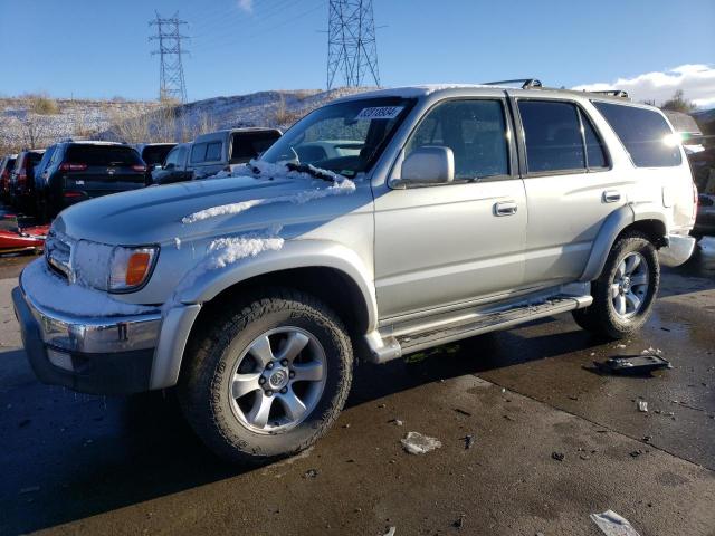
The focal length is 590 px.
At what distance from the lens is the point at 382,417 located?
364 cm

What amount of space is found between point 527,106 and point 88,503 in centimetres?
368

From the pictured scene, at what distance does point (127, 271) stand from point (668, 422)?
3.19 metres

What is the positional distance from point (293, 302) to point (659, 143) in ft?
12.5

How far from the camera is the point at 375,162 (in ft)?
11.3

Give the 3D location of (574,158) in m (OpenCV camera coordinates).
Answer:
(1.64, -0.83, 4.43)

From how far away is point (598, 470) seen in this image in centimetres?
303

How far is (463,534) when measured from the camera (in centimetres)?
254

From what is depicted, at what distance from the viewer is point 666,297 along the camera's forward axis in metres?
6.50

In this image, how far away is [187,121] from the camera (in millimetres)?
39844

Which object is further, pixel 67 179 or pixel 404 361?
pixel 67 179

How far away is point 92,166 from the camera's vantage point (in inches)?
460

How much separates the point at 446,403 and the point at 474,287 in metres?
0.78

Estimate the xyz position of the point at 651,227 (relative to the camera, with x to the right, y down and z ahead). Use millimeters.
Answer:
(2513, -348, 5000)

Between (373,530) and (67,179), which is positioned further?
(67,179)

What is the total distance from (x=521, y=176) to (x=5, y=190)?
67.0 ft

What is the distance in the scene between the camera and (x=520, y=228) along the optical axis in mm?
3975

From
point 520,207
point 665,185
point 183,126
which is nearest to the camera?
point 520,207

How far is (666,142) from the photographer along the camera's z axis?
5.15 meters

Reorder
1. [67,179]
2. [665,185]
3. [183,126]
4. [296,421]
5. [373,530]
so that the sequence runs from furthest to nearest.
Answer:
[183,126] → [67,179] → [665,185] → [296,421] → [373,530]

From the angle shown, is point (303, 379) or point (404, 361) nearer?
point (303, 379)

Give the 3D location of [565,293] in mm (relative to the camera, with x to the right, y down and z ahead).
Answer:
(1592, 192, 4477)

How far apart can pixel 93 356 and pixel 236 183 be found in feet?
4.35
